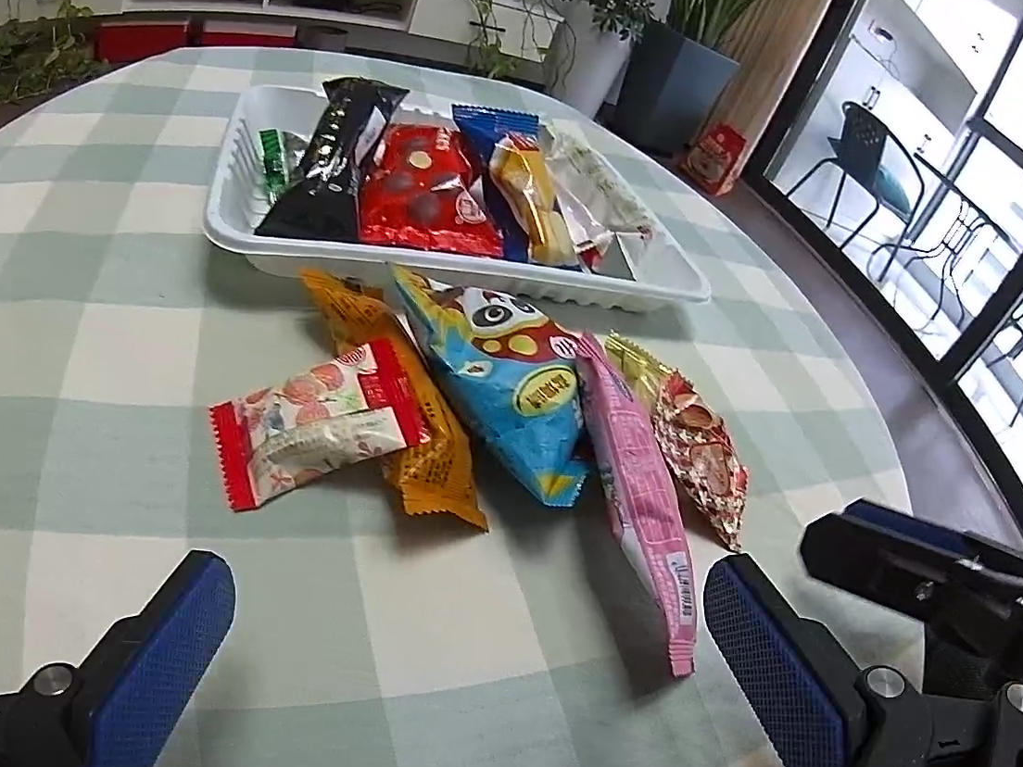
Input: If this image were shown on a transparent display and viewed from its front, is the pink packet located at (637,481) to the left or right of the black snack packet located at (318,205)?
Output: right
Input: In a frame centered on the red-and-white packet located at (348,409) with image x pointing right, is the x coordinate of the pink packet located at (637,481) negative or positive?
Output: positive
